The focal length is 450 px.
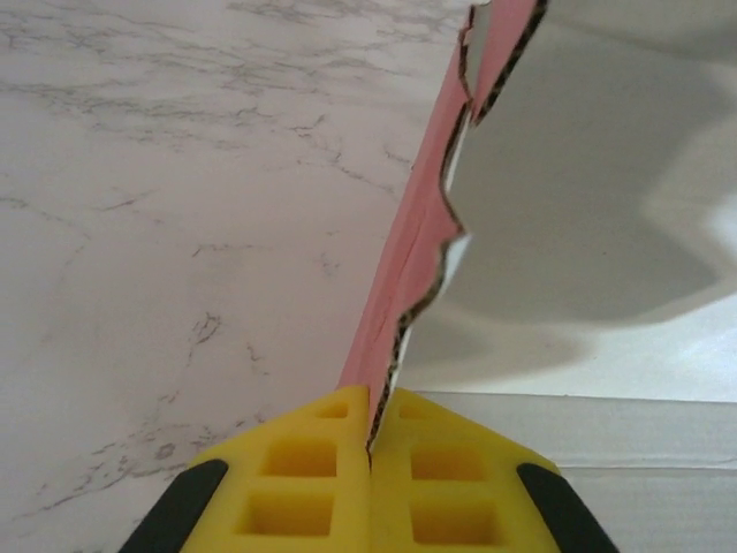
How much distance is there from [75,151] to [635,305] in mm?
233

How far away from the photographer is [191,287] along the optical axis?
0.567 feet

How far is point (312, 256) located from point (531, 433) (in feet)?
0.370

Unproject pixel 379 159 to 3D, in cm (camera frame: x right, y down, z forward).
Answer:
(0.7, -6.6, 25.7)

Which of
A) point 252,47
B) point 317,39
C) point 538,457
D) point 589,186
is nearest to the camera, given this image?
point 538,457

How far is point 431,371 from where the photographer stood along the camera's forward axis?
154 mm

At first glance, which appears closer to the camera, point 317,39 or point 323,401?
point 323,401

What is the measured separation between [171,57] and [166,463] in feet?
0.777

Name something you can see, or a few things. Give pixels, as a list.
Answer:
- box (415, 247)

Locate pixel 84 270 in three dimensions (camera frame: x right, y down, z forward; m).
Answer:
(-0.105, -0.002, 0.165)

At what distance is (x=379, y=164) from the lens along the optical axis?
0.254 metres

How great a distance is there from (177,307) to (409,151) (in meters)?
0.165

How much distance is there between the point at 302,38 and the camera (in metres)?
0.326

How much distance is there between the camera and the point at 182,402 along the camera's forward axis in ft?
0.476

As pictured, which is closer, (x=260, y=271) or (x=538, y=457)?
(x=538, y=457)

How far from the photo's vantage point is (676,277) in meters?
0.131

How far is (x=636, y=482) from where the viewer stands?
0.168 meters

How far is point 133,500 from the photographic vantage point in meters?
0.125
